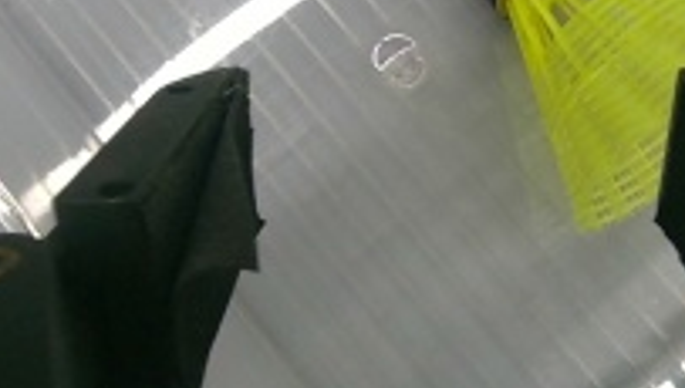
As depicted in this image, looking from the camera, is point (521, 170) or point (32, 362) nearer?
point (32, 362)

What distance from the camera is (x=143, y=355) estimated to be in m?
0.081

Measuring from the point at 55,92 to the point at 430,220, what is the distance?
10.8cm

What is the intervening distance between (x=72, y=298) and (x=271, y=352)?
12.1 centimetres

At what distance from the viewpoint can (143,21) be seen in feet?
0.679

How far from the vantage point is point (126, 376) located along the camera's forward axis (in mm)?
82

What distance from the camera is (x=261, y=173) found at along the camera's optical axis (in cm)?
20.0

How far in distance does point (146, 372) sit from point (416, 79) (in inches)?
5.18

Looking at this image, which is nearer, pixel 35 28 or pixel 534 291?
pixel 534 291

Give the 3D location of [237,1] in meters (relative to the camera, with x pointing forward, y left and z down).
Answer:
(0.204, 0.028, -0.053)

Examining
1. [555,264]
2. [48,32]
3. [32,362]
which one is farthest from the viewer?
[48,32]

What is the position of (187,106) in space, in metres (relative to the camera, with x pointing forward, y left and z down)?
(0.098, 0.020, -0.012)

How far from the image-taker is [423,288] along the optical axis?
0.631 ft

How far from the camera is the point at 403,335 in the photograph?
0.192 metres

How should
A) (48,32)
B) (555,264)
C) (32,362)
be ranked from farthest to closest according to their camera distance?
1. (48,32)
2. (555,264)
3. (32,362)

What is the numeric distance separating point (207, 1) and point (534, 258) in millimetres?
113

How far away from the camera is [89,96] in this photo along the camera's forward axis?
207 mm

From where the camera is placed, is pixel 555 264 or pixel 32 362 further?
pixel 555 264

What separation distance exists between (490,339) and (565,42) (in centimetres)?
7.8

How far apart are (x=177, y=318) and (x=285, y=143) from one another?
12.1 centimetres

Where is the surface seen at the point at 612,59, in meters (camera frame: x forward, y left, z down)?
(0.167, -0.064, -0.032)

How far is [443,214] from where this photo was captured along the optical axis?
7.60 inches

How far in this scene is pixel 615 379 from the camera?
18.4 cm
